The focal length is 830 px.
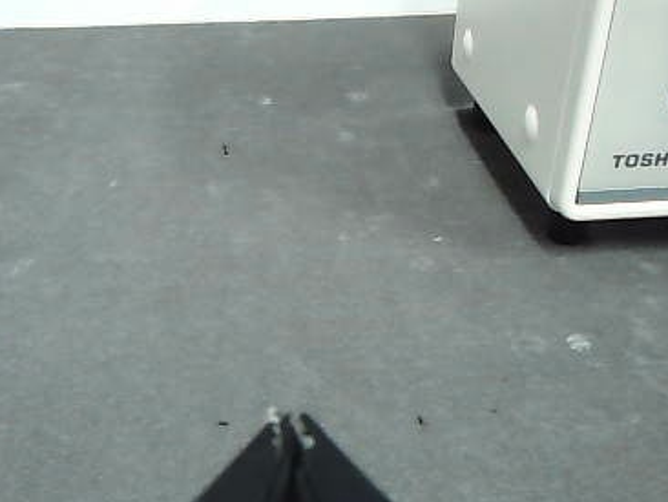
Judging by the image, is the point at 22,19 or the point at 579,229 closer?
the point at 579,229

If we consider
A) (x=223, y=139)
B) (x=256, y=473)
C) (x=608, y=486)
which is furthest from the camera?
(x=223, y=139)

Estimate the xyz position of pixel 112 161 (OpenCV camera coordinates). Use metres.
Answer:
(-0.133, -0.054, 0.492)

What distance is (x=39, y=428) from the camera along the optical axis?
0.979 feet

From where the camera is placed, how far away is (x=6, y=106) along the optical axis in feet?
1.86

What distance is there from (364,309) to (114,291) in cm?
11.5

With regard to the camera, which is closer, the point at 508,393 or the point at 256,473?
the point at 256,473

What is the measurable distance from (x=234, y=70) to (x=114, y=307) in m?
0.31

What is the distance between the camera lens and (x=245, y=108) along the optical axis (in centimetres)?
56.6

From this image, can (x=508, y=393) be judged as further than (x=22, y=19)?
No

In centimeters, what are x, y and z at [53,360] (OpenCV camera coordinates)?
(-11.4, 4.5, 33.1)

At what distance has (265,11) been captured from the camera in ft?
2.42

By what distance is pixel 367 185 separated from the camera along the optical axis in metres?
0.47

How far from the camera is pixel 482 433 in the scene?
0.30m

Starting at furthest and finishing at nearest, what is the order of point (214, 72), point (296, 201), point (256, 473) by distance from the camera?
point (214, 72) > point (296, 201) > point (256, 473)

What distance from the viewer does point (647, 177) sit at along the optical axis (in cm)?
37.8

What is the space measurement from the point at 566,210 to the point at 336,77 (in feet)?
0.92

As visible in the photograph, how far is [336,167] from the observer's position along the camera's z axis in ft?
1.61

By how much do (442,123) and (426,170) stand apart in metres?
0.07

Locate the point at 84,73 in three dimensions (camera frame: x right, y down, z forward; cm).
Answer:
(-18.8, -13.4, 62.2)

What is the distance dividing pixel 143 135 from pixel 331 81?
0.514 feet

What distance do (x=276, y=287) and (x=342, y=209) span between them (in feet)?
0.27

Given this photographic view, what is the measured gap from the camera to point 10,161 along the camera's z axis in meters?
0.49
